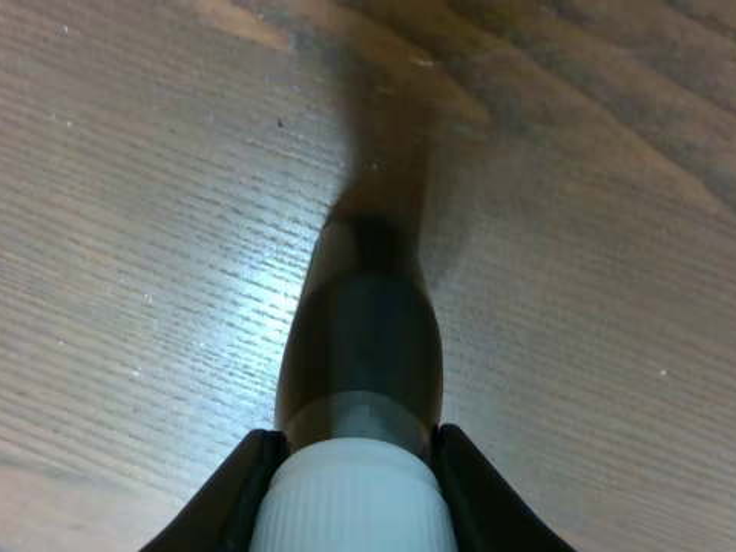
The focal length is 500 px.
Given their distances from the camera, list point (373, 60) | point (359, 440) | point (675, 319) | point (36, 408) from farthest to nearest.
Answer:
point (36, 408) > point (675, 319) > point (373, 60) > point (359, 440)

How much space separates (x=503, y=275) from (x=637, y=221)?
0.138 ft

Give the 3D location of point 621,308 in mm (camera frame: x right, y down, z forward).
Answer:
(82, 11, 165)

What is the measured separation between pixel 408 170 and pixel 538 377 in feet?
0.279

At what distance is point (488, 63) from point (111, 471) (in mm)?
205

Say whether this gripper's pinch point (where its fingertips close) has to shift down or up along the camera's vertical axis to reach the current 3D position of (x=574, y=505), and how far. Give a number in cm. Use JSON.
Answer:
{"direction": "down", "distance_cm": 5.4}

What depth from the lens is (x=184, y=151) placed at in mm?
151

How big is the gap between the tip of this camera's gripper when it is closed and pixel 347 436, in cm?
1.8

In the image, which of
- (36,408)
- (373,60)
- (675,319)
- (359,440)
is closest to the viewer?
(359,440)

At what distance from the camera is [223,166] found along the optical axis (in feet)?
0.501

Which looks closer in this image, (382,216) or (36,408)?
(382,216)

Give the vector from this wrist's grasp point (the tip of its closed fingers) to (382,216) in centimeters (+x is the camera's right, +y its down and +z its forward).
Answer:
(1.0, -5.2, 6.2)

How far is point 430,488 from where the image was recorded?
0.248ft

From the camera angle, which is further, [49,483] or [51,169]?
[49,483]

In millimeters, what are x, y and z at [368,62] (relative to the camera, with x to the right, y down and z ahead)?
(0, -61, 141)

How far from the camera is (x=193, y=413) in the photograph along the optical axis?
186 mm

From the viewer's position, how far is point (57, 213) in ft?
0.524

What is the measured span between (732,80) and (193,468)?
220 millimetres

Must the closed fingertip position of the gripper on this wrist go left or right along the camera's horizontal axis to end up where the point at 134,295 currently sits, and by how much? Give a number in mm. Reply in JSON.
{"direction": "left", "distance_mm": 75}

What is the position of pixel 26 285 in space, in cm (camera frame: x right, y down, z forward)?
(-12.1, 0.4, 16.9)

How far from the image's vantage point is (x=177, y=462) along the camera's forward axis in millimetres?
195

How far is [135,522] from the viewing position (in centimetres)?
20.7

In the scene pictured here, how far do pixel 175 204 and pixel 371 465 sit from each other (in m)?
0.116

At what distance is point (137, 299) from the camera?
0.170m

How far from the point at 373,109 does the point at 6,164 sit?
12.0 cm

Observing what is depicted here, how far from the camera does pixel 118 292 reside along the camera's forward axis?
16.9 centimetres

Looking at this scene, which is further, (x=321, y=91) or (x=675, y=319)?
(x=675, y=319)
